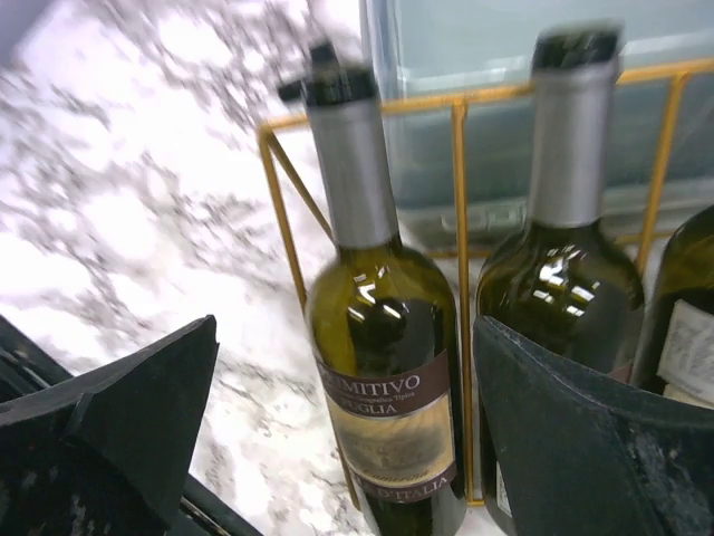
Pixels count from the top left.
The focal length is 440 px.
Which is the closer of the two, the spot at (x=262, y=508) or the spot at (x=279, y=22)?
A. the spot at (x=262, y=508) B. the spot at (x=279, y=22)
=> A.
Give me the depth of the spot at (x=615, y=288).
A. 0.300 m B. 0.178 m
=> B.
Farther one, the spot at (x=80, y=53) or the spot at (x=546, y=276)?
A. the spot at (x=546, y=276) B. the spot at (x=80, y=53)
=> B.
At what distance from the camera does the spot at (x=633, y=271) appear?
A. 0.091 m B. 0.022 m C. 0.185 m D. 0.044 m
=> C.
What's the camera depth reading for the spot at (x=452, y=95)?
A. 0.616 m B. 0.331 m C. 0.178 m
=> C.
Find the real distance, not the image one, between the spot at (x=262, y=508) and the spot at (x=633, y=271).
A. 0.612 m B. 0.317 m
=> B.
